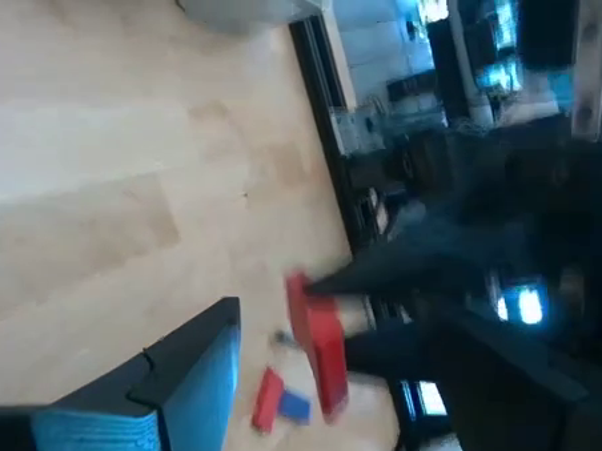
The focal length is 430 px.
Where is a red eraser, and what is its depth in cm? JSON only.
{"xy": [269, 394], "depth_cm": 34.6}
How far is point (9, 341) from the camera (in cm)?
19.2
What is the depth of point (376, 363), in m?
0.11
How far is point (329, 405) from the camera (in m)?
0.10
